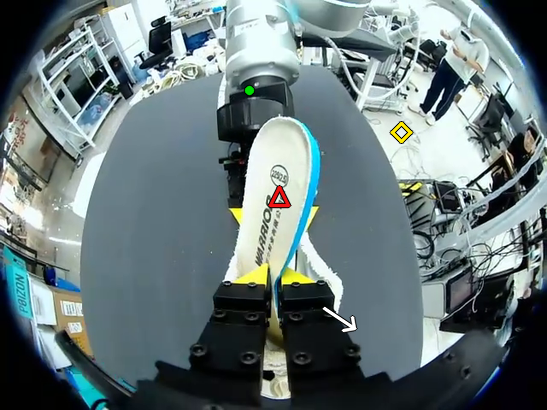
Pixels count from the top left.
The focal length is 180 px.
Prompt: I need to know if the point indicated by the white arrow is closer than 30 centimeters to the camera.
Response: yep

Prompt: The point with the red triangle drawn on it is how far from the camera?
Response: 10.0 centimeters

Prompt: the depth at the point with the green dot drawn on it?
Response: 17.1 centimeters

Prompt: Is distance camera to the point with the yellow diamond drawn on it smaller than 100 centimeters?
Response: nope

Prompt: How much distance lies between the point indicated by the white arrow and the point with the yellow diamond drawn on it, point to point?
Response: 181.4 centimeters

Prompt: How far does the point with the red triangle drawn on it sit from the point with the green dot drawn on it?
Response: 14.2 centimeters

